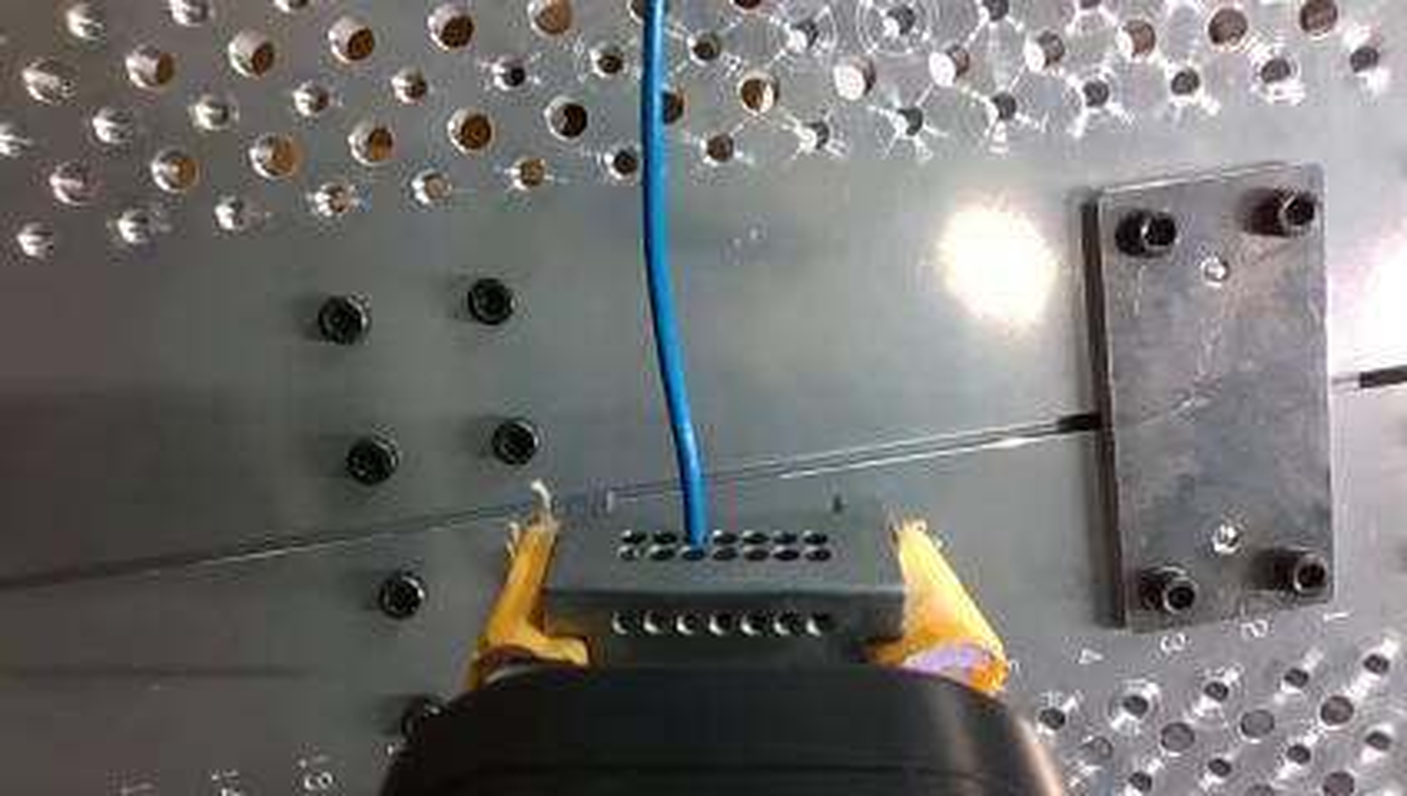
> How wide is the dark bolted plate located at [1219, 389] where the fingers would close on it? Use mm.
Probably around 51 mm.
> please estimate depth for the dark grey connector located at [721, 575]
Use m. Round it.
0.11 m from the camera.
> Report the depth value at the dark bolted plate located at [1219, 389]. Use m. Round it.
Somewhere near 0.22 m.
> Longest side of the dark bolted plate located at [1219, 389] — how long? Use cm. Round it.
Approximately 10 cm.
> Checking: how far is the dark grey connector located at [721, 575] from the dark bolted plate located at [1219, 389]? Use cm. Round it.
It's about 16 cm.
